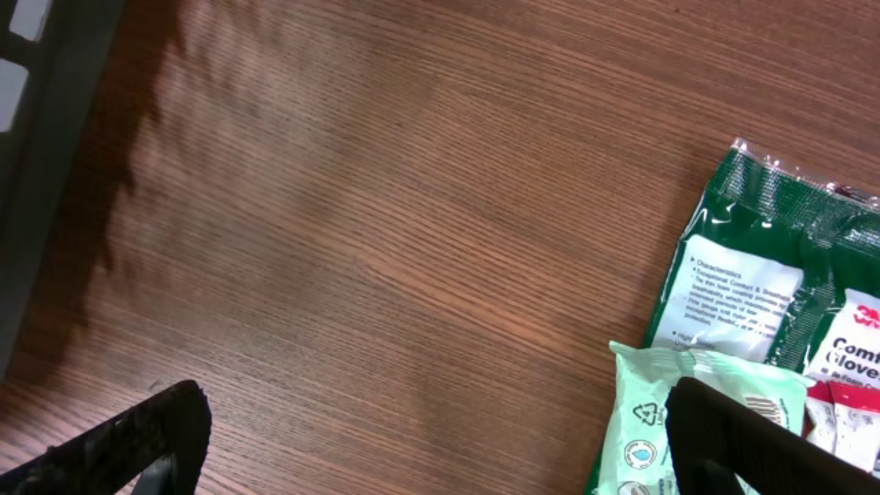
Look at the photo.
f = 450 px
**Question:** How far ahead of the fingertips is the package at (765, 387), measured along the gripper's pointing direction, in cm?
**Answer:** 7.3 cm

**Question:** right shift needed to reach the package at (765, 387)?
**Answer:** yep

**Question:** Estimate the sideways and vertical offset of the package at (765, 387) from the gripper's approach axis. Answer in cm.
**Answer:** right: 13.9 cm, down: 6.4 cm

